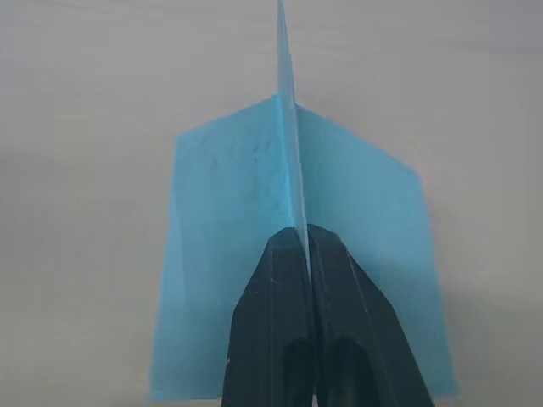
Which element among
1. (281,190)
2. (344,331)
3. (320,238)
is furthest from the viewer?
(281,190)

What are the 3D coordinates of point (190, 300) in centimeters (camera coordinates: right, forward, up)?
(-2.4, 9.7, -2.9)

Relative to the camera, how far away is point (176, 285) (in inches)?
4.05

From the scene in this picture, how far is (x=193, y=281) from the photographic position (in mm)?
101

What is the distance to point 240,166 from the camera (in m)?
0.123

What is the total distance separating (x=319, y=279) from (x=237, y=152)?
7.3 centimetres

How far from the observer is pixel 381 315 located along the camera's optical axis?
0.064 metres

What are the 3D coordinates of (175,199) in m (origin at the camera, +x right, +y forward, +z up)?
(-0.036, 0.125, 0.001)

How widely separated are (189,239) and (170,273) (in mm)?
13

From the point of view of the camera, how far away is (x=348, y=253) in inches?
2.98

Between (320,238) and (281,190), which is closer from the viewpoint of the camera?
(320,238)

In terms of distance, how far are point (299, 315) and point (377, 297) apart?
0.057 feet

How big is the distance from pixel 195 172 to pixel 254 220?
0.114ft

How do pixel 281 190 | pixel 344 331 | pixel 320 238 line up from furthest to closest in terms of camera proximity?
1. pixel 281 190
2. pixel 320 238
3. pixel 344 331

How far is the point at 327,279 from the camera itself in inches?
2.65

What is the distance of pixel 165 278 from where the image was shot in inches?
4.18

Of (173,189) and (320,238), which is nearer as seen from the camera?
(320,238)

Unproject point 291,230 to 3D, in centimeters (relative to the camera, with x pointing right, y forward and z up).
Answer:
(0.5, 8.8, -0.8)

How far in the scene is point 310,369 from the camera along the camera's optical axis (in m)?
0.062

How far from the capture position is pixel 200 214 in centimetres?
11.6

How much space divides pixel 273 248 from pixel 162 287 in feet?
0.155

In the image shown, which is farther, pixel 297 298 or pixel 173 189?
pixel 173 189

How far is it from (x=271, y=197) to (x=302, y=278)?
4.4 centimetres
